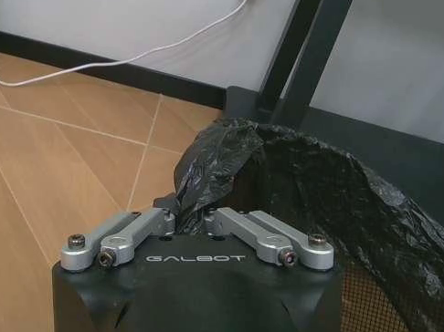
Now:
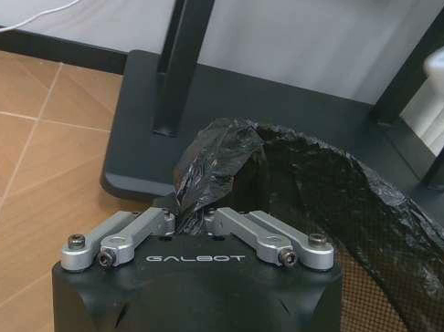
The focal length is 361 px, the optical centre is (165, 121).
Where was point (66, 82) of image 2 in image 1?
[167, 112]
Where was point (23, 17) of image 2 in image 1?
[137, 53]
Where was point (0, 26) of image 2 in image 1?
[115, 60]
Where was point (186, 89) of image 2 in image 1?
[297, 127]
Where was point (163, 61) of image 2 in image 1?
[263, 98]
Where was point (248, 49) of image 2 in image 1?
[342, 91]
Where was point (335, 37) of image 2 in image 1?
[435, 83]
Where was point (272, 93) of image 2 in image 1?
[367, 135]
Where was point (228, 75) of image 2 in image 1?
[322, 114]
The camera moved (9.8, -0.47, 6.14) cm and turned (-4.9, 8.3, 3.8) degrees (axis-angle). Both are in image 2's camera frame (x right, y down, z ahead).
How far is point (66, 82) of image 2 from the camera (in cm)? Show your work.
Match in image 1: (167, 112)
Lens distortion: small
Without the rotation = (167, 112) rotated by (4.9, -8.3, -3.8) degrees = (113, 82)
Parallax in x = 113 - 66 = 47 px
Pixels from centre = 113 - 165 = -52 px
Depth = (focal length × move right - pixels from centre × move ahead) / parallax = (361 × 9.8 - (-52) × 6.14) / 47 = (3537.8 - (-319.28)) / 47 = 3857.08 / 47 = 82.1 cm
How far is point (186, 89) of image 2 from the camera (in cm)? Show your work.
Match in image 1: (297, 127)
Lens distortion: small
Without the rotation = (297, 127) rotated by (4.9, -8.3, -3.8) degrees = (240, 90)
Parallax in x = 240 - 186 = 54 px
Pixels from centre = 240 - 165 = 75 px
Depth = (focal length × move right - pixels from centre × move ahead) / parallax = (361 × 9.8 - 75 × 6.14) / 54 = (3537.8 - 460.5) / 54 = 3077.3 / 54 = 57.0 cm
